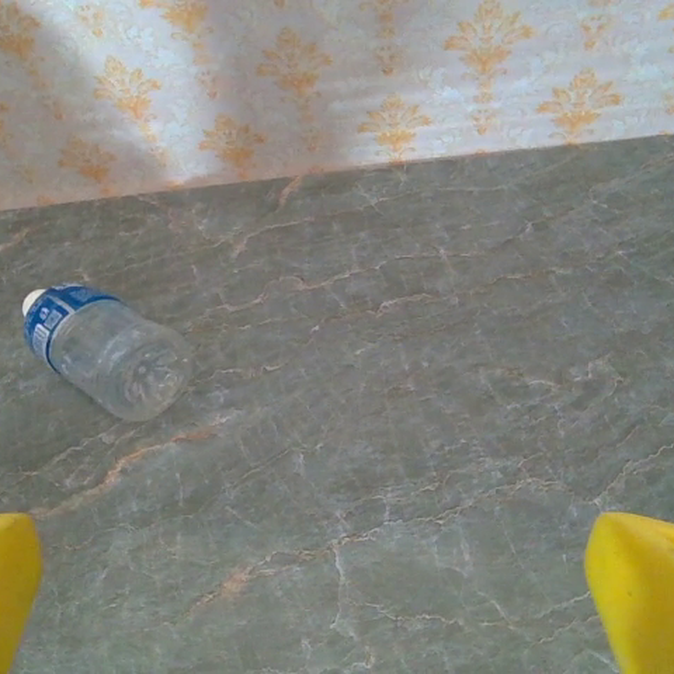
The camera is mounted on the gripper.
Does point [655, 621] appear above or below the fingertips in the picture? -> below
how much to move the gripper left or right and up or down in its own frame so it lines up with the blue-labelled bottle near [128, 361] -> 11.0 cm to the left, then 8.7 cm down
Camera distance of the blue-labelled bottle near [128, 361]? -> around 32.9 cm
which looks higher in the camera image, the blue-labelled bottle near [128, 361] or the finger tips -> the blue-labelled bottle near [128, 361]
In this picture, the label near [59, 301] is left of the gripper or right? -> left
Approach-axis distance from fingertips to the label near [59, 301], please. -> around 27.8 cm
